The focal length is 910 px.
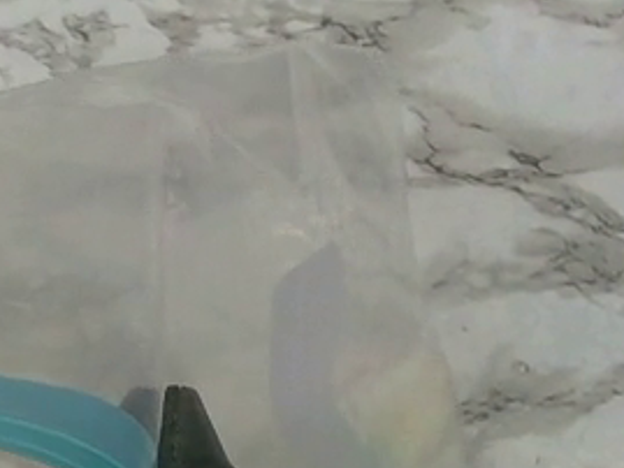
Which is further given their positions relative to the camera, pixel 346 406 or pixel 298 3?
pixel 298 3

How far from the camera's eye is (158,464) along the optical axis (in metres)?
0.105

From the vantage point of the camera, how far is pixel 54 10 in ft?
1.542

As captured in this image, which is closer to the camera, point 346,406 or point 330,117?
point 346,406

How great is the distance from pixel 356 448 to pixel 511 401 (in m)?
0.067

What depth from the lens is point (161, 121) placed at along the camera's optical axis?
0.441m

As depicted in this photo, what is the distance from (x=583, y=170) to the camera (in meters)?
0.415

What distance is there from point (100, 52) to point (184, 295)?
137 millimetres

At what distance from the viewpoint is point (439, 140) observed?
426 millimetres

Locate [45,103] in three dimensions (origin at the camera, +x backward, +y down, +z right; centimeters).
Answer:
(-45.2, -6.6, -13.5)

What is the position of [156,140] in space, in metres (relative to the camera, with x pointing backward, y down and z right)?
(-0.437, -0.045, -0.076)

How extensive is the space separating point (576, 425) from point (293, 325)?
0.124m

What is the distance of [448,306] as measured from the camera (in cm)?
40.3

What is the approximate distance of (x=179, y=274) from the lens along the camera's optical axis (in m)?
0.419

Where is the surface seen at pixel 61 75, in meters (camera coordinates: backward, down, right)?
(-0.458, -0.081, -0.128)

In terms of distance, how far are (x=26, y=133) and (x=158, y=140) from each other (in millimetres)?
69

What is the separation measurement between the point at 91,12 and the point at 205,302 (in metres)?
0.168

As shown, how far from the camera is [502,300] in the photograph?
1.319 feet

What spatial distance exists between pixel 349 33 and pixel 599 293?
166 millimetres

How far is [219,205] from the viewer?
1.398 ft
